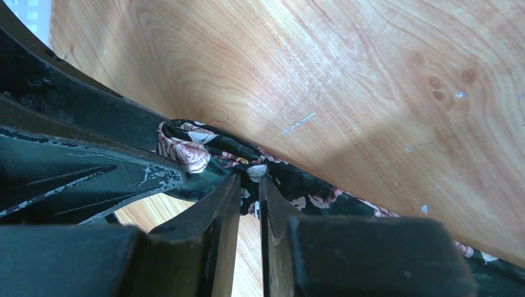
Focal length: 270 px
In the approach direction, what's the distance between the fingertips and the rose-printed fabric at (210, 151)?

Ignoring sideways offset, the rose-printed fabric at (210, 151) is ahead of the fingertips along the gripper's pointing direction by 0.3 inches.

So is the rose-printed fabric at (210, 151) left of the fingers, or right of them?

The rose-printed fabric at (210, 151) is positioned to the gripper's left.

